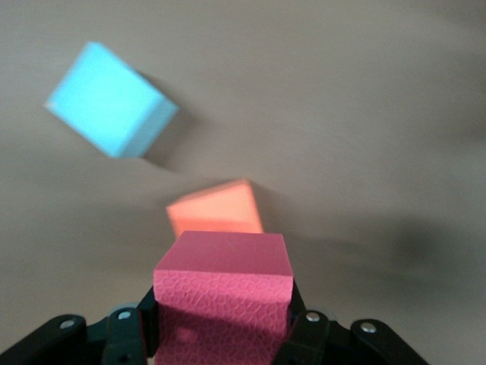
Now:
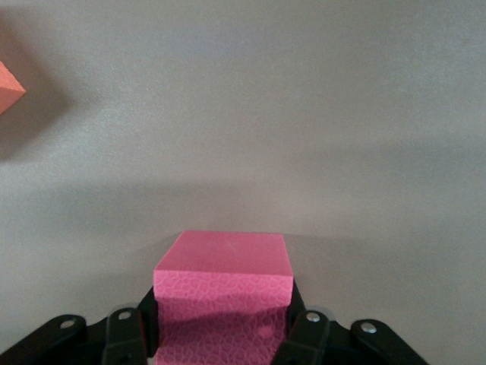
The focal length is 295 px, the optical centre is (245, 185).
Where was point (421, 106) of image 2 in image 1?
[466, 318]
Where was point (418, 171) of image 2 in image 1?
[453, 352]
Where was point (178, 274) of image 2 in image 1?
moved
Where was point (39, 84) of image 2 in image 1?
hidden
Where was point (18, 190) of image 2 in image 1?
hidden
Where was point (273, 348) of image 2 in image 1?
moved
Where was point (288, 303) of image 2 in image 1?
on the gripper
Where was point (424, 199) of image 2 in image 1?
out of view
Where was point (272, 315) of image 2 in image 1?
moved
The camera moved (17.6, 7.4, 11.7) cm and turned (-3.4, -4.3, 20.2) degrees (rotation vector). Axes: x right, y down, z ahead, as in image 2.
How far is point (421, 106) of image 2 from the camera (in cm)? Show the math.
In image 1: (466, 318)
Lens distortion: small
Without the rotation = (466, 318) rotated by (3.4, 4.3, -20.2) degrees = (530, 214)
Parallax in x = 530 − 421 = 109 px
Pixels from centre = 530 − 245 = 285 px
Depth = (focal length × move right − pixels from centre × move ahead) / parallax = (295 × 17.6 − 285 × 11.7) / 109 = (5192 − 3334.5) / 109 = 1857.5 / 109 = 17.0 cm
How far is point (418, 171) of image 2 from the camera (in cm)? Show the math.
In image 1: (453, 352)
Lens distortion: small
Without the rotation = (453, 352) rotated by (3.4, 4.3, -20.2) degrees = (527, 252)
Parallax in x = 527 − 418 = 109 px
Pixels from centre = 527 − 245 = 282 px
Depth = (focal length × move right − pixels from centre × move ahead) / parallax = (295 × 17.6 − 282 × 11.7) / 109 = (5192 − 3299.4) / 109 = 1892.6 / 109 = 17.4 cm
